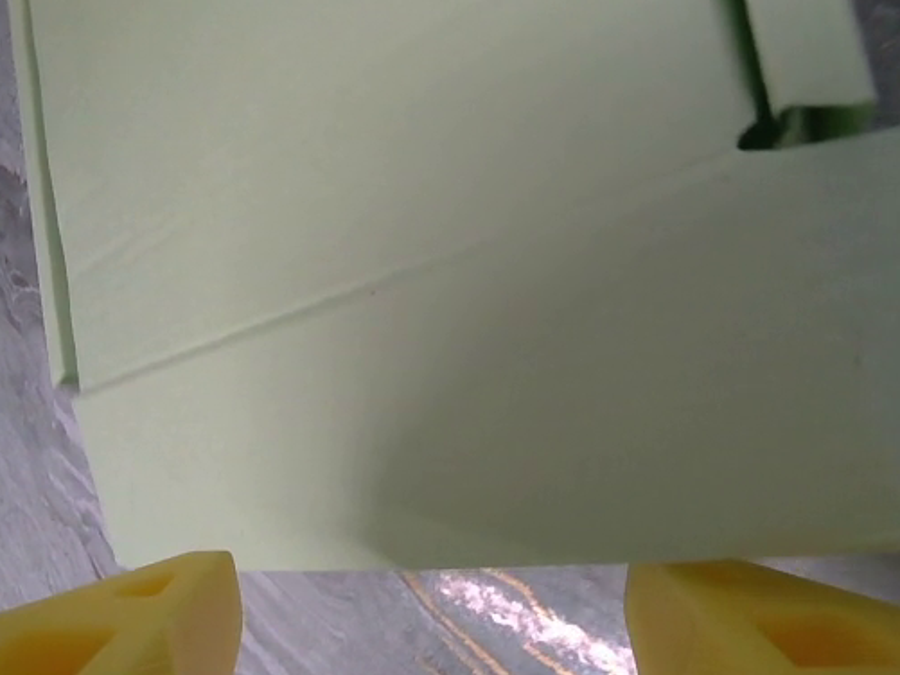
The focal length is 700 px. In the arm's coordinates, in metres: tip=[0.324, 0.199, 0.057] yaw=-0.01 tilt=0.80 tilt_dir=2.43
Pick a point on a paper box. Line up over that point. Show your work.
Paper box: pixel (428, 277)
Going straight down, the gripper lands at: (454, 568)
Offset right in the picture ≈ -0.002 m
Offset up in the picture ≈ 0.041 m
Picture right, in the arm's axes = (cos(yaw), sin(yaw)) = (cos(-0.01), sin(-0.01)) = (1.000, -0.010)
Picture up, in the arm's axes = (-sin(yaw), cos(yaw)) = (0.010, 1.000)
Move = offset right × picture right + offset up × picture up = -0.002 × (1.000, -0.010) + 0.041 × (0.010, 1.000) = (-0.002, 0.041) m
Target = tip + move = (0.324, 0.199) + (-0.002, 0.041) = (0.322, 0.240) m
Length of the move = √((-0.002)² + 0.041²) = 0.041 m
Lined up to begin with (within 0.02 m)? 0.041 ≥ 0.02, so no
